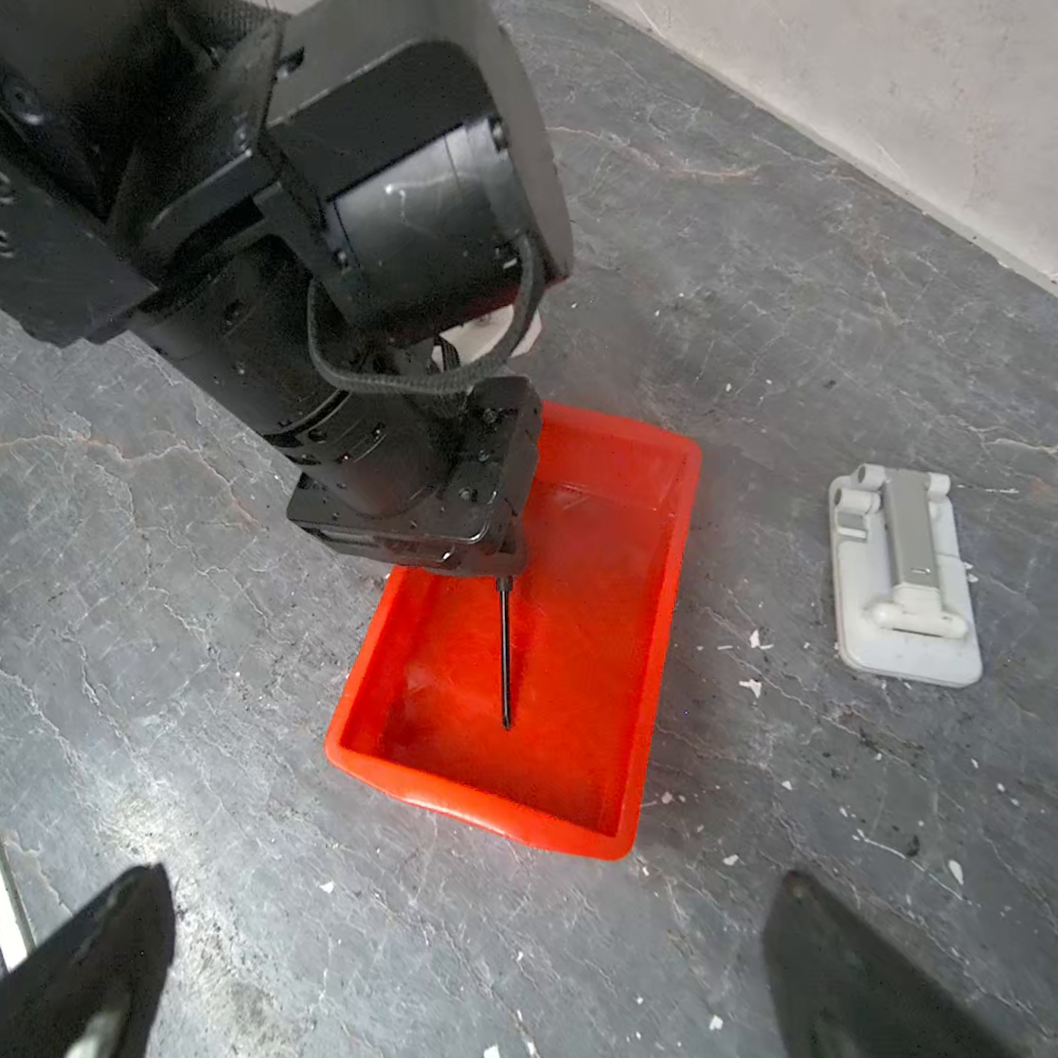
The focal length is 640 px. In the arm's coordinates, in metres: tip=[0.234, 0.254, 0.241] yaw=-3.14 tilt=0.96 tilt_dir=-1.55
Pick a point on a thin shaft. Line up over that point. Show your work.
Thin shaft: at (504, 654)
Spot straight below the gripper: (480, 894)
Offset right in the picture: about 0.013 m
Offset up in the picture: about 0.101 m
Picture right, in the arm's axes = (cos(yaw), sin(yaw)) = (cos(-3.14), sin(-3.14)) = (-1.000, -0.002)
Picture up, in the arm's axes = (-sin(yaw), cos(yaw)) = (0.002, -1.000)
Move = offset right * picture right + offset up * picture up = 0.013 * (-1.000, -0.002) + 0.101 * (0.002, -1.000) = (-0.013, -0.101) m
New position = tip + move = (0.234, 0.254) + (-0.013, -0.101) = (0.221, 0.153) m
Length of the move = sqrt((-0.013)^2 + (-0.101)^2) = 0.102 m
Lined up before moving (within 0.02 m)? 0.102 >= 0.02, so no
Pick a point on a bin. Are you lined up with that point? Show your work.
Bin: at (485, 811)
Spot straight below the gripper: (480, 894)
Offset right in the picture: about 0.003 m
Offset up in the picture: about 0.027 m
Picture right, in the arm's axes = (cos(yaw), sin(yaw)) = (cos(-3.14), sin(-3.14)) = (-1.000, -0.002)
Picture up, in the arm's axes = (-sin(yaw), cos(yaw)) = (0.002, -1.000)
Move = offset right * picture right + offset up * picture up = 0.003 * (-1.000, -0.002) + 0.027 * (0.002, -1.000) = (-0.003, -0.027) m
New position = tip + move = (0.234, 0.254) + (-0.003, -0.027) = (0.231, 0.227) m
Length of the move = sqrt((-0.003)^2 + (-0.027)^2) = 0.027 m
Lined up (within 0.02 m)? 0.027 >= 0.02, so no
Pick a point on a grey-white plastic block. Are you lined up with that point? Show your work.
Grey-white plastic block: at (902, 574)
Spot straight below the gripper: (480, 894)
Offset right in the picture: about 0.219 m
Offset up in the picture: about 0.135 m
Picture right, in the arm's axes = (cos(yaw), sin(yaw)) = (cos(-3.14), sin(-3.14)) = (-1.000, -0.002)
Picture up, in the arm's axes = (-sin(yaw), cos(yaw)) = (0.002, -1.000)
Move = offset right * picture right + offset up * picture up = 0.219 * (-1.000, -0.002) + 0.135 * (0.002, -1.000) = (-0.219, -0.135) m
New position = tip + move = (0.234, 0.254) + (-0.219, -0.135) = (0.015, 0.119) m
Length of the move = sqrt((-0.219)^2 + (-0.135)^2) = 0.257 m
Lined up (within 0.02 m)? 0.257 >= 0.02, so no
